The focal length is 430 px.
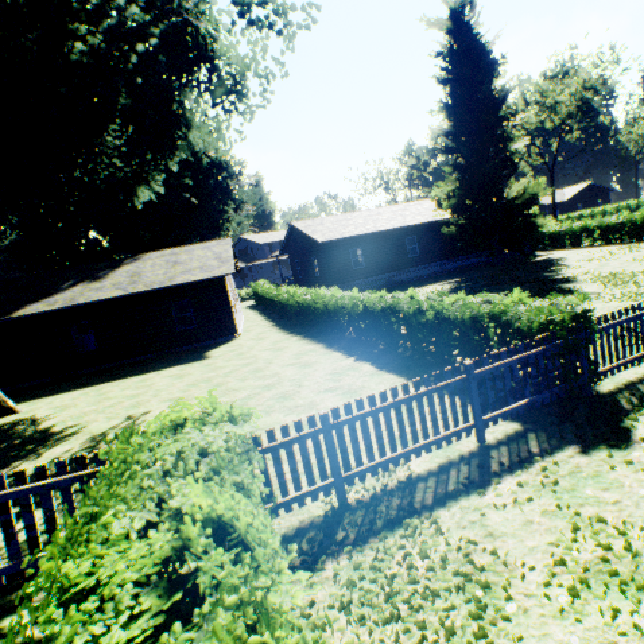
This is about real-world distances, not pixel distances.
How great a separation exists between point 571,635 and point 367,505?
283cm

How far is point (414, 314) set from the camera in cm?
1183

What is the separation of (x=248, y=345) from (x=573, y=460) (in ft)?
55.2

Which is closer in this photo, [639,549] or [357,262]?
[639,549]

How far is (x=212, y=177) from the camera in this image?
4111 cm

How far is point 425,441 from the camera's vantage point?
22.0 ft

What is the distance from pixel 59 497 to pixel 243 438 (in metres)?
7.05

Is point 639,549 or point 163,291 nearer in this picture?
point 639,549

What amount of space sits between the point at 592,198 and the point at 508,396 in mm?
81734

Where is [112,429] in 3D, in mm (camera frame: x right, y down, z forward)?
(-5757, 2939, 12469)

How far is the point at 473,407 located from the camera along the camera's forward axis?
6.90m

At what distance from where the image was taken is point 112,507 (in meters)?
3.28

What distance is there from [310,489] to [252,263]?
7321cm

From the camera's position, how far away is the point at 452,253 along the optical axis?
35902mm

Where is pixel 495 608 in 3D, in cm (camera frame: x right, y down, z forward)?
(161, 263, 397)

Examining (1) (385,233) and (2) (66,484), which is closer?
(2) (66,484)

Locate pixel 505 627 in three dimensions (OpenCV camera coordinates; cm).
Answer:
(162, 267, 377)

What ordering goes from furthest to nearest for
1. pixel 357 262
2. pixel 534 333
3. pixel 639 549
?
pixel 357 262
pixel 534 333
pixel 639 549

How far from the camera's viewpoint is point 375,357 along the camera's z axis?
13.8 m

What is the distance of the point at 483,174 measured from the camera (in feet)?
102

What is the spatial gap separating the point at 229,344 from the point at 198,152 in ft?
77.0

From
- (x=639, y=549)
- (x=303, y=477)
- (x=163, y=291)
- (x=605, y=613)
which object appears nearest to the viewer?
(x=605, y=613)

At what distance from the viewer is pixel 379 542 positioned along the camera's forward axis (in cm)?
530
